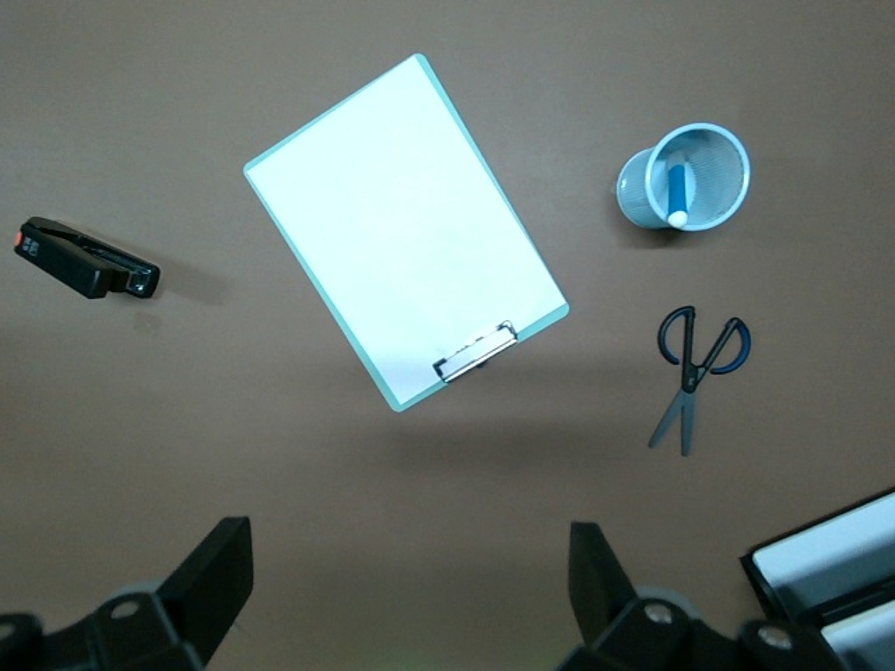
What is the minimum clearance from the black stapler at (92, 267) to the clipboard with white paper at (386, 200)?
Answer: ~13.1 cm.
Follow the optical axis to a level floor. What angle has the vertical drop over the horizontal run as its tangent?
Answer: ~82°.
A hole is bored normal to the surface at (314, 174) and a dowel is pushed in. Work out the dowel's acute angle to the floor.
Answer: ~90°.
